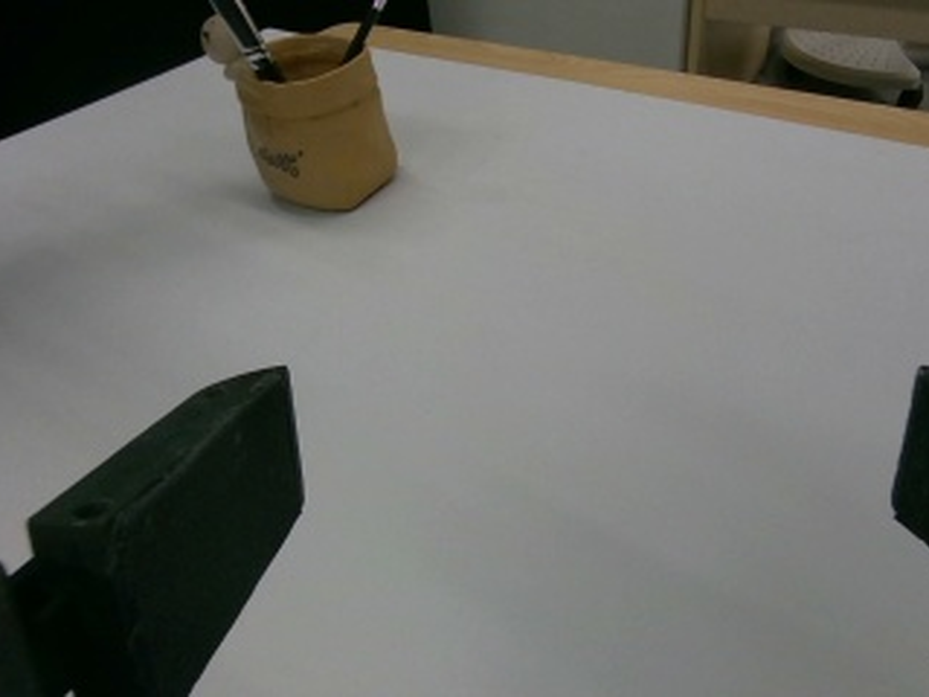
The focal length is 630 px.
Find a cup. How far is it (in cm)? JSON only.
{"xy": [320, 137], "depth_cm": 33.7}
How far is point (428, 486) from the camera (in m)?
0.228
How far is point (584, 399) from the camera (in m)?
0.252
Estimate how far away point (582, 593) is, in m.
0.195
